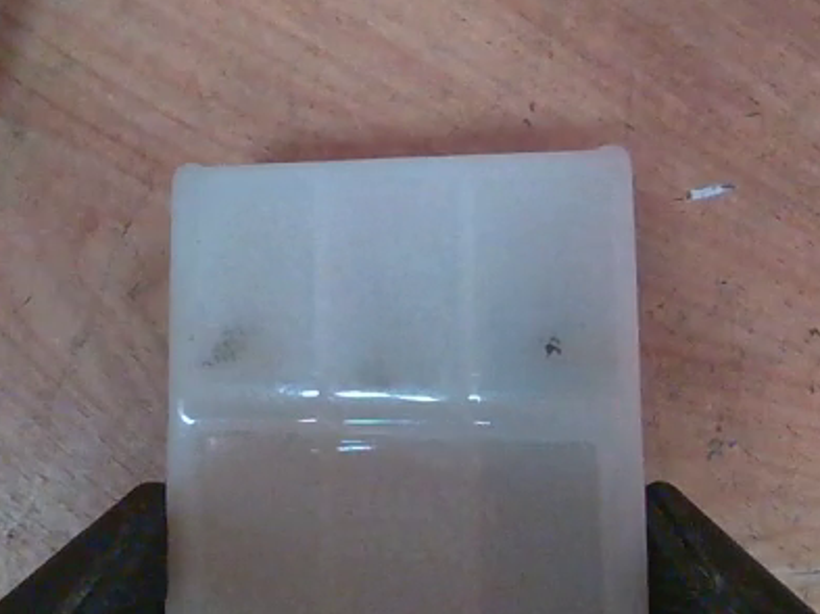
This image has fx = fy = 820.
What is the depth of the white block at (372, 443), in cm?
8.3
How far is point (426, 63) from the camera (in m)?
0.103
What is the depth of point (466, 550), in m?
0.079
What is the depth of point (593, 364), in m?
0.082
